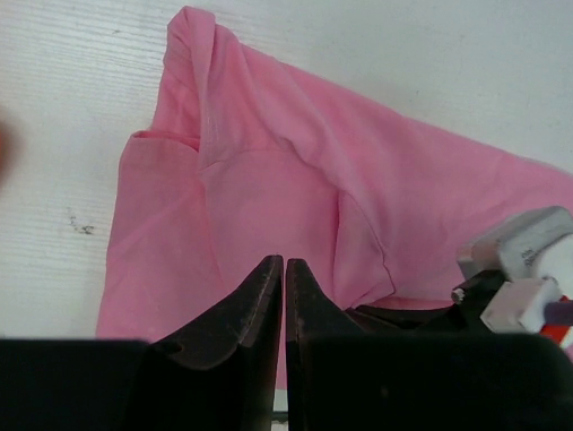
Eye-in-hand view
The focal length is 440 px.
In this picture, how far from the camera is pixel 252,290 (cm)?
Roughly 11.0 cm from the viewpoint.
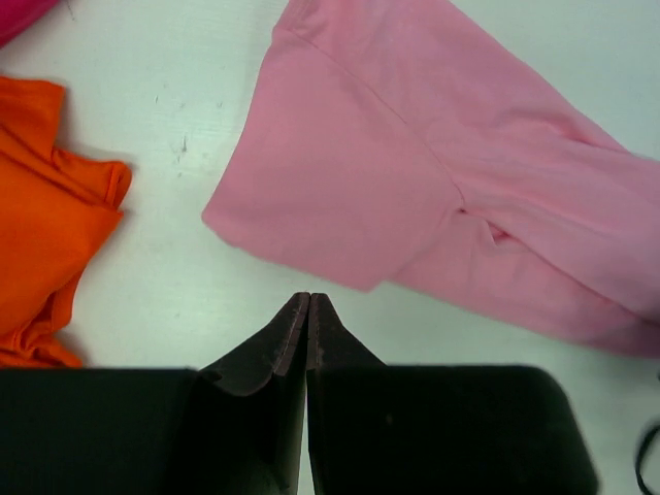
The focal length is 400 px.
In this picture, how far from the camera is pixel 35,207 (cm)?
Roughly 29.8 cm from the viewpoint.
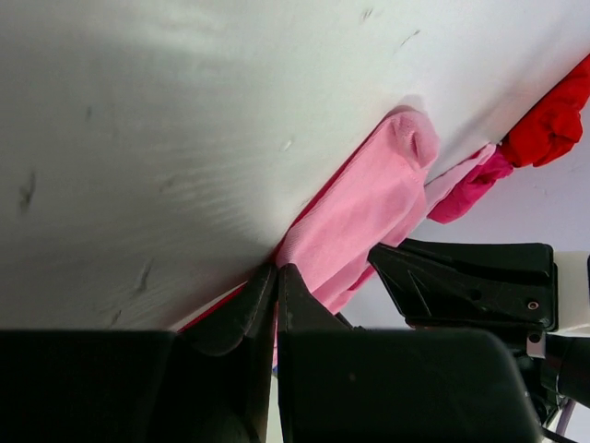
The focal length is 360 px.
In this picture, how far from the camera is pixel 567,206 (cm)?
Roughly 74.0 cm from the viewpoint.
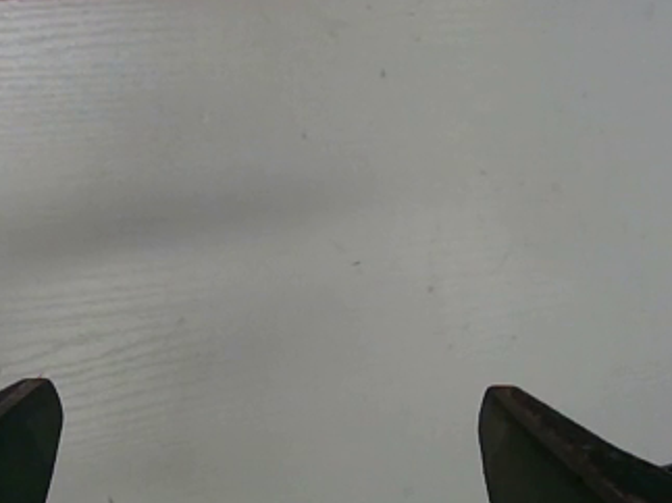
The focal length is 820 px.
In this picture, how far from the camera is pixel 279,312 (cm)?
Roughly 31.4 cm from the viewpoint.
